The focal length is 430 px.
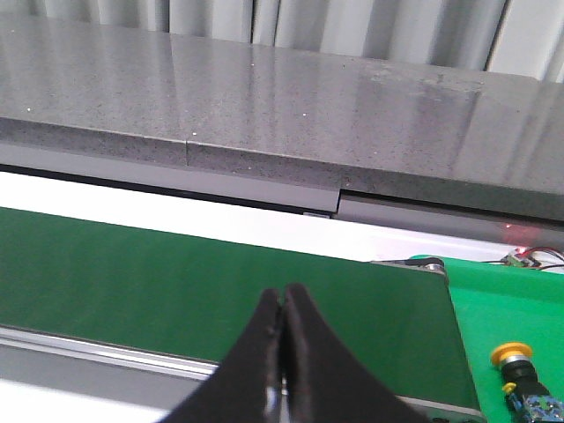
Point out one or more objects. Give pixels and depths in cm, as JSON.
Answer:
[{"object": "button", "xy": [513, 358], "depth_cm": 40.1}, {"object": "dark green belt", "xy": [177, 265], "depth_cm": 41.7}]

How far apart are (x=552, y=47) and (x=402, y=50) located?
1.062ft

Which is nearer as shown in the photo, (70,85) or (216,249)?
(216,249)

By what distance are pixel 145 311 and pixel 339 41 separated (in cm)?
85.2

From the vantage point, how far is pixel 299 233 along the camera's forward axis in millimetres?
585

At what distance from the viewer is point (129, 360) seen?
0.345 meters

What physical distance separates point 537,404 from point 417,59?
0.845 meters

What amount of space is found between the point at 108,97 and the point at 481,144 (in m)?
0.586

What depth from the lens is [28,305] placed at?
14.37 inches

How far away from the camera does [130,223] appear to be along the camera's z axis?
0.579 metres

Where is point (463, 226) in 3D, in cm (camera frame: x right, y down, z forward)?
(24.6, 3.3, 60.1)

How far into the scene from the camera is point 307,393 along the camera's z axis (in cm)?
6.8

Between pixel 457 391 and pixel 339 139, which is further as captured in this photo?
pixel 339 139

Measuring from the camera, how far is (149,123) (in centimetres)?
62.2

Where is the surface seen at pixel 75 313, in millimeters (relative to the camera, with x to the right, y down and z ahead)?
(-175, 92, 363)

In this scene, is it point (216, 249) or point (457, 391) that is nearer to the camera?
point (457, 391)

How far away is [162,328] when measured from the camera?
356 millimetres

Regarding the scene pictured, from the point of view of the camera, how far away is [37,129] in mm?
607
